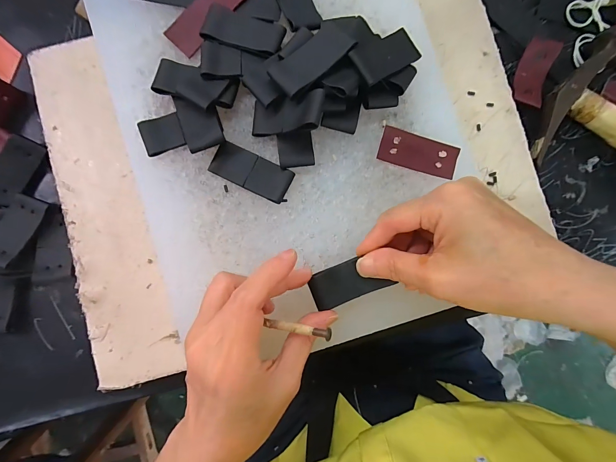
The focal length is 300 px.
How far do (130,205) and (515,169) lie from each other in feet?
1.071

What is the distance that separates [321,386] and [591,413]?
1.254 m

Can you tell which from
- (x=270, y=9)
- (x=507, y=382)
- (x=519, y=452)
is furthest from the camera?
(x=507, y=382)

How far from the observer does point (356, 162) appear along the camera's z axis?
233 mm

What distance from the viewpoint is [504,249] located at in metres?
0.150

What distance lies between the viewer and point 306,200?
23.1 centimetres

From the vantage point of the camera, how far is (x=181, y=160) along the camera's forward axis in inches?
9.15

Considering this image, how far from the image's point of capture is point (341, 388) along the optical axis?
1.050 feet

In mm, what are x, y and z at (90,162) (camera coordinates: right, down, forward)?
(-184, -58, 253)

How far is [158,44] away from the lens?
239 millimetres

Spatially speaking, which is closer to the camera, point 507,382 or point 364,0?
point 364,0

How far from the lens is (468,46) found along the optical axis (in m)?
0.260

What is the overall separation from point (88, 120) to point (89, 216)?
8.3 cm

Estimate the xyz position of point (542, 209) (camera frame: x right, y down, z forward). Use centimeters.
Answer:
(19.7, -1.8, 25.1)

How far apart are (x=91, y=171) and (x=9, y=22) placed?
0.619 ft

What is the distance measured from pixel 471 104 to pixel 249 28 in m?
0.193

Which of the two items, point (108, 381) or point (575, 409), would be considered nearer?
point (108, 381)

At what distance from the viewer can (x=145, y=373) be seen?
0.794 feet

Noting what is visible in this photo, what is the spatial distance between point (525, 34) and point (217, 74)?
11.30 inches

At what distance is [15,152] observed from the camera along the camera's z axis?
0.858 feet

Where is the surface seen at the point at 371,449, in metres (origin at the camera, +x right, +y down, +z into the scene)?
(0.049, 0.167, 0.228)

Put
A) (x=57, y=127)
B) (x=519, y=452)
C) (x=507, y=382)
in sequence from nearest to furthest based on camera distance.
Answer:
(x=519, y=452), (x=57, y=127), (x=507, y=382)

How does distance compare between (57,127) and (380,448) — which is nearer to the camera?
(380,448)
